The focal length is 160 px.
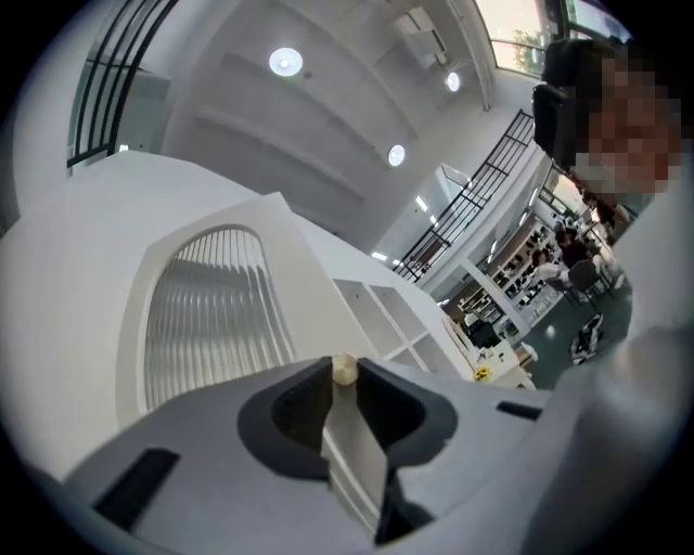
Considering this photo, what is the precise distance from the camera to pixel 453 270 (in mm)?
3921

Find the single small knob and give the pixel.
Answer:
(344,372)

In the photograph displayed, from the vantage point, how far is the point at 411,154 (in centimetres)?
445.0

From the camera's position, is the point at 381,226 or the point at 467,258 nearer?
the point at 467,258

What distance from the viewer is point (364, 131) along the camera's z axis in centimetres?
369.0

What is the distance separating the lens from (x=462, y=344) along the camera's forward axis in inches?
66.18

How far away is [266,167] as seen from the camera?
3.435m

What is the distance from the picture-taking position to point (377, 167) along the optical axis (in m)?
4.628

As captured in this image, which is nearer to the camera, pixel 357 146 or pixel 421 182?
pixel 357 146

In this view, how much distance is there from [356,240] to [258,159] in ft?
13.633

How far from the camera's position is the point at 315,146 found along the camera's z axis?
361.8 cm

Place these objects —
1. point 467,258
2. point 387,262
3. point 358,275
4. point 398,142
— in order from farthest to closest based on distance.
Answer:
point 387,262, point 398,142, point 467,258, point 358,275

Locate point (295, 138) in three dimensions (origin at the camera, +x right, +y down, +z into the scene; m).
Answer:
(-1.267, -3.481, 3.235)

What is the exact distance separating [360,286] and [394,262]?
6.887 m

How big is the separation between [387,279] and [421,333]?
45.19 inches

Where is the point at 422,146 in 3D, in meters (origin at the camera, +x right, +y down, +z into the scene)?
(2.521, -4.369, 4.289)

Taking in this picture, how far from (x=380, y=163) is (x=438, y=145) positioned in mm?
2281

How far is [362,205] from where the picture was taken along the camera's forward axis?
5530 mm
